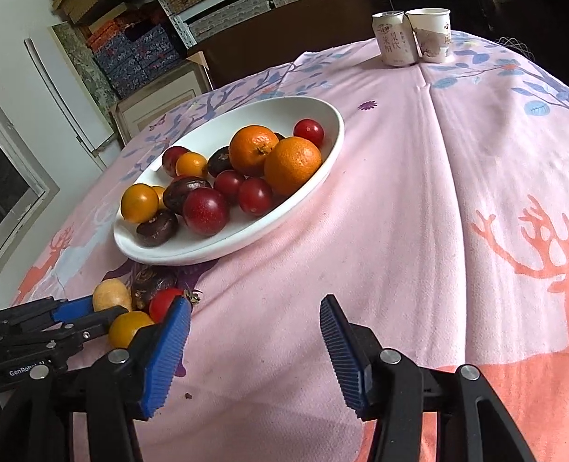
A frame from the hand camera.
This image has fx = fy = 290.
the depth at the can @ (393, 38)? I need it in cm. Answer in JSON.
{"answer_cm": 34.7}
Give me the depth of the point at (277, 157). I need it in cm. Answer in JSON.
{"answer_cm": 20.6}
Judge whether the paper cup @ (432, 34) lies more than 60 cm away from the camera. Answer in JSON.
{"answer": false}
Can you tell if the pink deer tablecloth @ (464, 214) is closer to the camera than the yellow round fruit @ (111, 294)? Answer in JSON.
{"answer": true}
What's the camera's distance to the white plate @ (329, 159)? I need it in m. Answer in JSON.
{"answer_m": 0.201}
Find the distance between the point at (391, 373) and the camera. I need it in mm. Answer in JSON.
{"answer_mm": 70}
